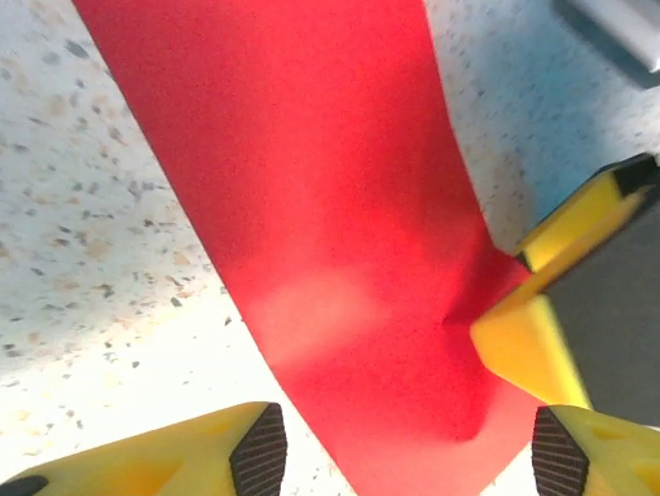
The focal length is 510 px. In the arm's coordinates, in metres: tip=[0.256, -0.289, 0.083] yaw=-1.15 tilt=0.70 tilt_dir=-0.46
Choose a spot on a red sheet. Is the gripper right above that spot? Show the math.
Red sheet: pixel (268, 56)
Where the gripper would land: (280, 344)
Gap right in the image ≈ -0.003 m
Gap up in the image ≈ 0.087 m
Image right, in the arm's axes = (cos(yaw), sin(yaw)) = (cos(-1.15), sin(-1.15)) = (0.408, -0.913)
Image up, in the arm's axes = (-sin(yaw), cos(yaw)) = (0.913, 0.408)
Move = gap right · image right + gap up · image up = -0.003 · (0.408, -0.913) + 0.087 · (0.913, 0.408) = (0.078, 0.038) m
Target = tip + move = (0.256, -0.289) + (0.078, 0.038) = (0.334, -0.251) m
Length of the move = √(0.078² + 0.038²) = 0.087 m
Lined up (within 0.02 m)? 0.087 ≥ 0.02, so no
